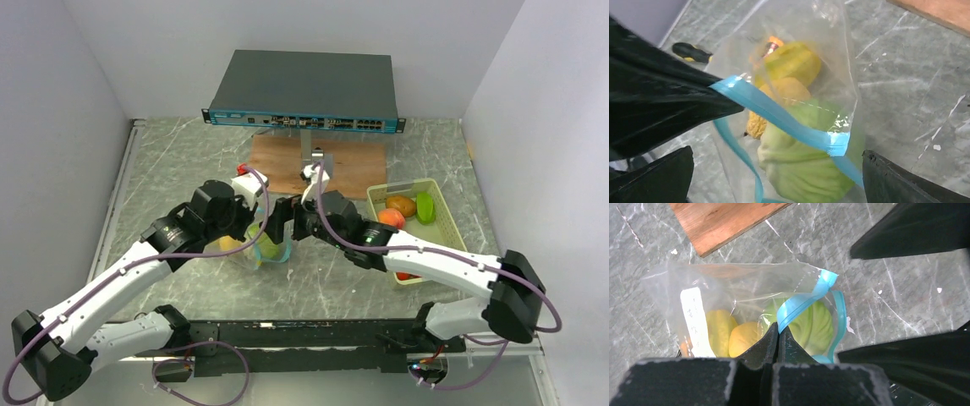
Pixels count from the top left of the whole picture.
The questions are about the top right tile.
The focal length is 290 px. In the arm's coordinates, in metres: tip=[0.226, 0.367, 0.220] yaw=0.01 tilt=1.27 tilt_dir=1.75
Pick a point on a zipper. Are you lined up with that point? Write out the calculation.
Zipper: at (785, 124)
Going straight down, the gripper lands at: (851, 185)
Offset right in the picture ≈ -0.004 m
Offset up in the picture ≈ 0.022 m
Picture right, in the arm's axes = (cos(yaw), sin(yaw)) = (cos(0.01), sin(0.01)) = (1.000, 0.010)
Picture up, in the arm's axes = (-sin(yaw), cos(yaw)) = (-0.010, 1.000)
Move = offset right × picture right + offset up × picture up = -0.004 × (1.000, 0.010) + 0.022 × (-0.010, 1.000) = (-0.004, 0.022) m
New position = tip + move = (0.226, 0.367) + (-0.004, 0.022) = (0.222, 0.389) m
Distance to move = √((-0.004)² + 0.022²) = 0.022 m
Lined up (within 0.02 m)? 0.022 ≥ 0.02, so no
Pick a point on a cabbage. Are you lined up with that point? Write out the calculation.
Cabbage: at (799, 160)
Going straight down, the gripper lands at: (851, 185)
Offset right in the picture ≈ -0.031 m
Offset up in the picture ≈ 0.017 m
Picture right, in the arm's axes = (cos(yaw), sin(yaw)) = (cos(0.01), sin(0.01)) = (1.000, 0.010)
Picture up, in the arm's axes = (-sin(yaw), cos(yaw)) = (-0.010, 1.000)
Move = offset right × picture right + offset up × picture up = -0.031 × (1.000, 0.010) + 0.017 × (-0.010, 1.000) = (-0.031, 0.017) m
New position = tip + move = (0.226, 0.367) + (-0.031, 0.017) = (0.195, 0.384) m
Distance to move = √((-0.031)² + 0.017²) = 0.035 m
Lined up (within 0.02 m)? 0.035 ≥ 0.02, so no
